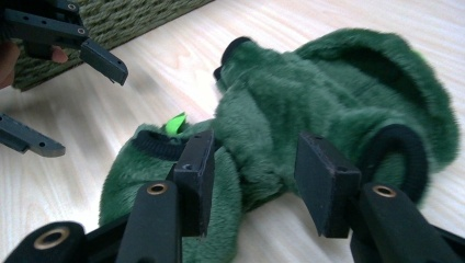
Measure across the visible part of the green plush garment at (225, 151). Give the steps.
Physical size ~ 21.5 cm
Edges: (103, 190), (440, 84)
Size in the image = sqrt((440 - 103)**2 + (190 - 84)**2) = 353 px
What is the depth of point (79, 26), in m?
0.19
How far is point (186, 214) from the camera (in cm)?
7.2
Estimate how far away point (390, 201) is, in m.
0.06
